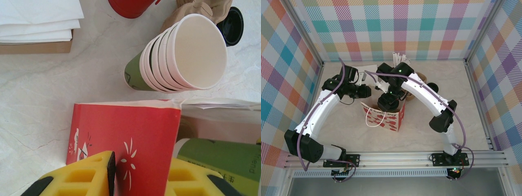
How should I move — left/right, up/down — so the gripper aims at the bag at (134,155)? Use centimeters.
Answer:
Before approaching the bag at (134,155), the arm must first move 0.2 centimeters right and 1.6 centimeters up.
